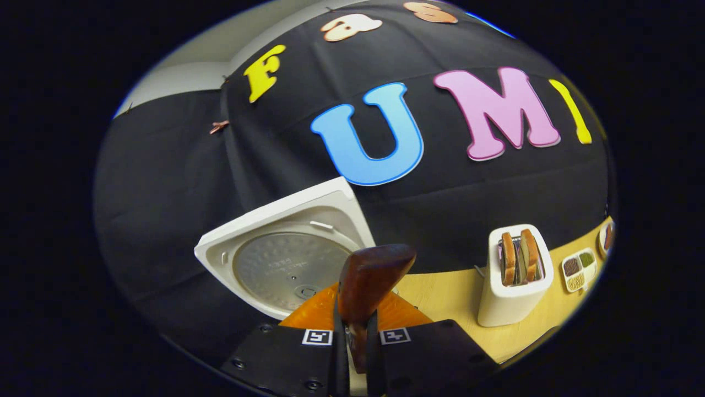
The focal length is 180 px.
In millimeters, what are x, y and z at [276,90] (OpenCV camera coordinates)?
(-291, -498, 500)

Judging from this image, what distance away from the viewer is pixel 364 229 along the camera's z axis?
172 mm

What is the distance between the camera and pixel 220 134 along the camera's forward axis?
0.639 metres

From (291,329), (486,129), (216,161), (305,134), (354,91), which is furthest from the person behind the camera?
(216,161)

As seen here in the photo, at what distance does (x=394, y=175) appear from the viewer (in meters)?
0.466

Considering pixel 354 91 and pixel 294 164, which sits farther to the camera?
pixel 294 164

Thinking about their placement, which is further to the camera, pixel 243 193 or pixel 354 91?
pixel 243 193

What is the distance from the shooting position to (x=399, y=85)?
36.4 cm

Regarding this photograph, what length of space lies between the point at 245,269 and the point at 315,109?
1.773 ft

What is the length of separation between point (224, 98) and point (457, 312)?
133.1cm

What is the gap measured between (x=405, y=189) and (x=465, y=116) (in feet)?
0.960

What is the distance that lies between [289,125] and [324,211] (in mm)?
538

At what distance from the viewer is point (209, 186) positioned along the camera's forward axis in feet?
2.321

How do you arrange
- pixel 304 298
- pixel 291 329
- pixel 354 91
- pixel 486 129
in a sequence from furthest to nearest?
pixel 354 91, pixel 486 129, pixel 304 298, pixel 291 329

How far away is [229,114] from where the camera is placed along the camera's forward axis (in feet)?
1.952

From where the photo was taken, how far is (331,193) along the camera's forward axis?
15.6cm

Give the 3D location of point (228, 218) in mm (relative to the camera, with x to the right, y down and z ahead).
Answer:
(-664, 87, 784)

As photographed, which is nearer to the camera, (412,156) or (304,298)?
(304,298)

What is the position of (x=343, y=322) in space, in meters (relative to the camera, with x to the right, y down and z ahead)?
(-0.005, 0.080, 0.083)

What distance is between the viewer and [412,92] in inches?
14.29

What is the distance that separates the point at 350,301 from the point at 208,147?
3.405ft

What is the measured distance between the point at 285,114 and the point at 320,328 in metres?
0.682

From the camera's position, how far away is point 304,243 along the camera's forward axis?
0.186 metres
